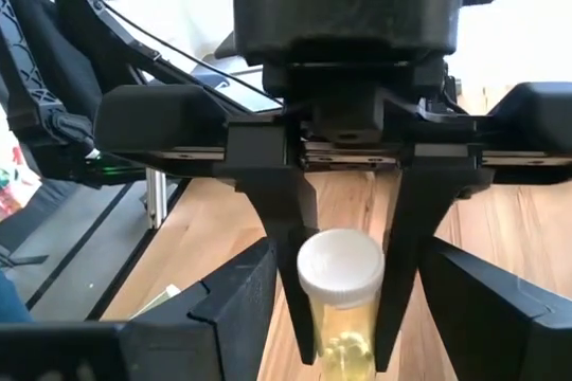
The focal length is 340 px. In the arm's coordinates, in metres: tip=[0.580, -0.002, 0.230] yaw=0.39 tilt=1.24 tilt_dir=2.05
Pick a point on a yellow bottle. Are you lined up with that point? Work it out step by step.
Yellow bottle: pixel (340, 302)
Where the gripper would land if lowered vertically: (353, 248)
Error right in the picture ≈ -0.006 m
Error up in the picture ≈ -0.016 m
Picture right, in the arm's axes = (cos(yaw), sin(yaw)) = (cos(0.39), sin(0.39)) = (0.925, 0.380)
Picture up, in the arm's axes = (-sin(yaw), cos(yaw)) = (-0.380, 0.925)
Move = error right × picture right + error up × picture up = -0.006 × (0.925, 0.380) + (-0.016) × (-0.380, 0.925) = (0.001, -0.017) m
Goal = tip + move = (0.580, -0.002) + (0.001, -0.017) = (0.581, -0.019) m
Distance to move = √(0.001² + (-0.017)²) = 0.017 m
Lined up (within 0.02 m)? 0.017 < 0.02, so yes
